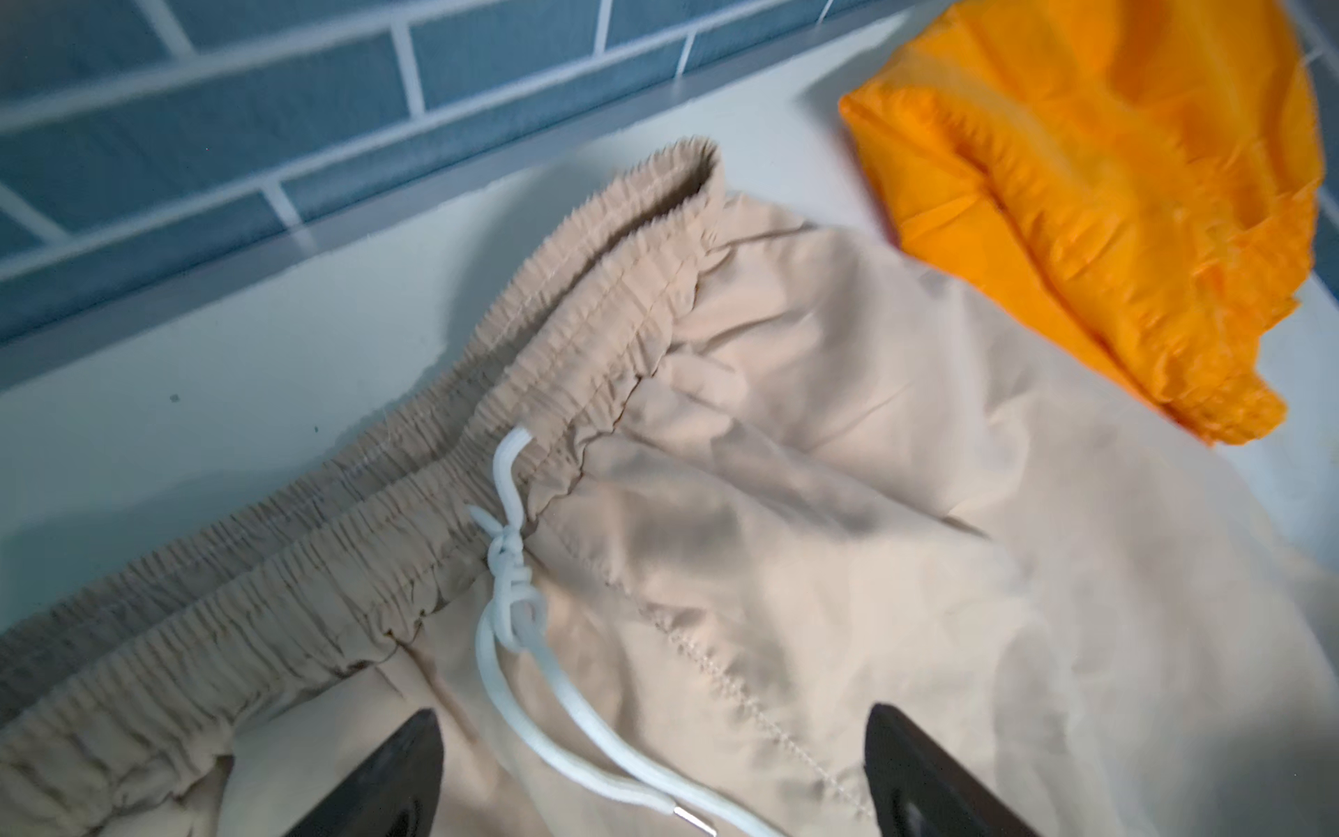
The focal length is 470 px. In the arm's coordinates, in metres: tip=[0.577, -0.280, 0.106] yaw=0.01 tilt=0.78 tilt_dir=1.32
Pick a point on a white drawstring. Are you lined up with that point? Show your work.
White drawstring: at (508, 579)
Going straight down, the gripper lands at: (595, 675)
Gap right in the image ≈ -0.031 m
Gap up in the image ≈ 0.030 m
Image right, in the arm's axes = (cos(yaw), sin(yaw)) = (cos(0.01), sin(0.01)) = (1.000, 0.010)
Image up, in the arm's axes = (-sin(yaw), cos(yaw)) = (-0.010, 1.000)
Move = gap right × image right + gap up × image up = -0.031 × (1.000, 0.010) + 0.030 × (-0.010, 1.000) = (-0.031, 0.030) m
New position = tip + move = (0.577, -0.280) + (-0.031, 0.030) = (0.546, -0.250) m
Length of the move = √((-0.031)² + 0.030²) = 0.043 m
Lined up (within 0.02 m)? 0.043 ≥ 0.02, so no
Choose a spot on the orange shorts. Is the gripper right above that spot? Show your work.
Orange shorts: at (1086, 182)
Going straight down, the gripper lands at: (595, 675)
Gap right in the image ≈ 0.239 m
Gap up in the image ≈ 0.212 m
Image right, in the arm's axes = (cos(yaw), sin(yaw)) = (cos(0.01), sin(0.01)) = (1.000, 0.010)
Image up, in the arm's axes = (-sin(yaw), cos(yaw)) = (-0.010, 1.000)
Move = gap right × image right + gap up × image up = 0.239 × (1.000, 0.010) + 0.212 × (-0.010, 1.000) = (0.237, 0.214) m
New position = tip + move = (0.577, -0.280) + (0.237, 0.214) = (0.814, -0.066) m
Length of the move = √(0.237² + 0.214²) = 0.319 m
Lined up (within 0.02 m)? 0.319 ≥ 0.02, so no
